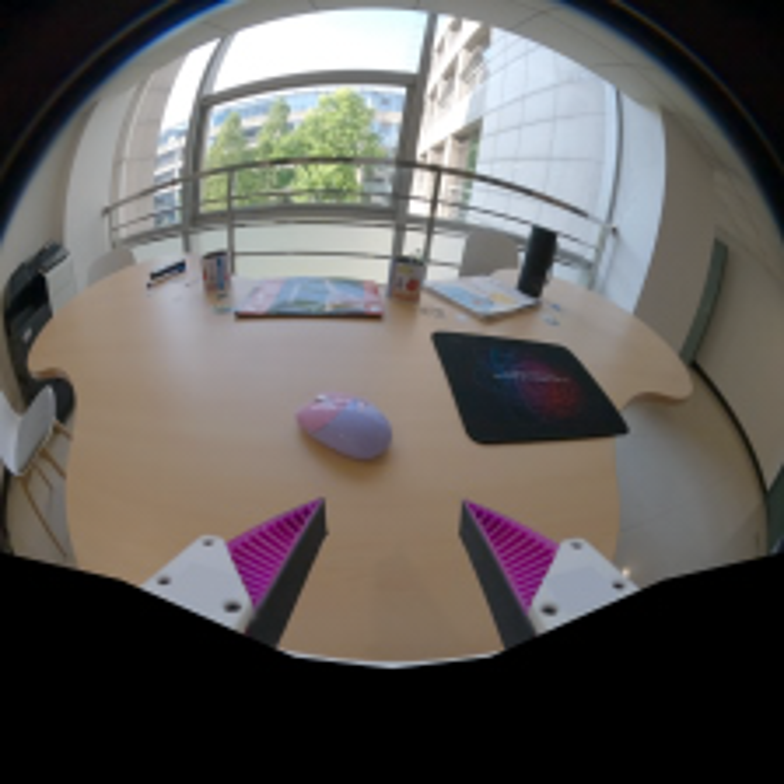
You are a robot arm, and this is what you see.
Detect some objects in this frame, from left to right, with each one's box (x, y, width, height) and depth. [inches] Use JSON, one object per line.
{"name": "colorful magazine", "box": [234, 276, 151, 42], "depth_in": 22.6}
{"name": "pink computer mouse", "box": [298, 392, 94, 66], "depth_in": 11.2}
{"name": "open book", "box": [424, 276, 115, 42], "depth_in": 26.9}
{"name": "black mouse pad", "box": [434, 332, 192, 112], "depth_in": 16.1}
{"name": "white chair", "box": [458, 228, 60, 48], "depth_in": 55.1}
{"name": "black cylindrical speaker", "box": [518, 228, 38, 70], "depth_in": 28.0}

